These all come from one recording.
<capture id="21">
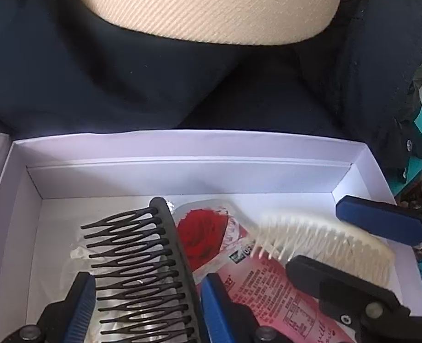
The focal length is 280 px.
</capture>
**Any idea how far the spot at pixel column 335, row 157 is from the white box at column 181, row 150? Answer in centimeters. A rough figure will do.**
around 10 cm

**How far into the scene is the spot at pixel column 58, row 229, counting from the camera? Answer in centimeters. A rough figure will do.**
around 15 cm

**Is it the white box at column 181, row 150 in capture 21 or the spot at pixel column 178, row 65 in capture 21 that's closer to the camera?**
the spot at pixel column 178, row 65 in capture 21

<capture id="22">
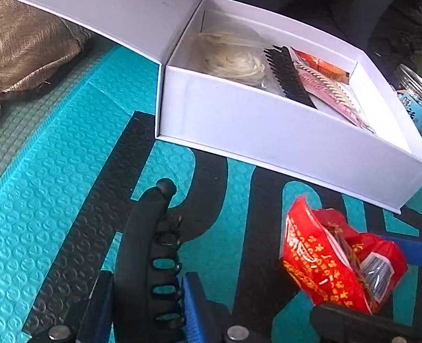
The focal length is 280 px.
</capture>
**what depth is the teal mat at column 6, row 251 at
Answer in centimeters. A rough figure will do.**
around 12 cm

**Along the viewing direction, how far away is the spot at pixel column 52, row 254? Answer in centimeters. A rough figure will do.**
around 13 cm

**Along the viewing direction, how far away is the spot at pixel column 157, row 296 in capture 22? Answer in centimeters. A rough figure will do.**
around 11 cm

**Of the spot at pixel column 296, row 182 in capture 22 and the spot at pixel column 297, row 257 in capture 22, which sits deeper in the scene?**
the spot at pixel column 296, row 182 in capture 22

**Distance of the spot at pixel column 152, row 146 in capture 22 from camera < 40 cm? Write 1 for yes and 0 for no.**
1

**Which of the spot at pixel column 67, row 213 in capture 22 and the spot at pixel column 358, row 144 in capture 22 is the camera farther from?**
the spot at pixel column 358, row 144 in capture 22

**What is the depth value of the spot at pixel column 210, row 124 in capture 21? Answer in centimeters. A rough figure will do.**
around 15 cm

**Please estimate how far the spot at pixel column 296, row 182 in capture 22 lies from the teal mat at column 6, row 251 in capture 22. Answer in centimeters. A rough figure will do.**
around 20 cm

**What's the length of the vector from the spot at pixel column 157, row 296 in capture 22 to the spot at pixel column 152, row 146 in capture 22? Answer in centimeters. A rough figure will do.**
around 12 cm

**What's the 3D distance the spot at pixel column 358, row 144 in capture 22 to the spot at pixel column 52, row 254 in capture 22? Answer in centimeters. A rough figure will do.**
around 20 cm

